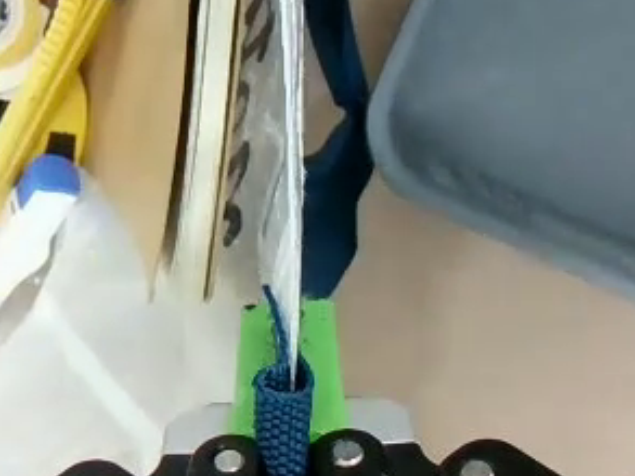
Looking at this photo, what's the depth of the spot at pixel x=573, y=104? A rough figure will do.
13 in.

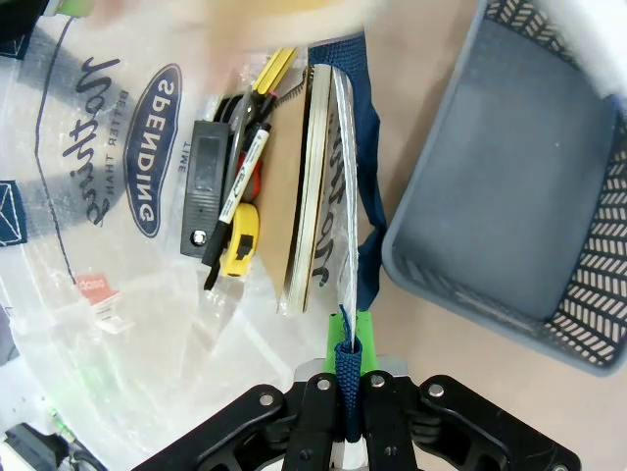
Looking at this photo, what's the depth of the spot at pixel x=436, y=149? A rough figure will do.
13 in.

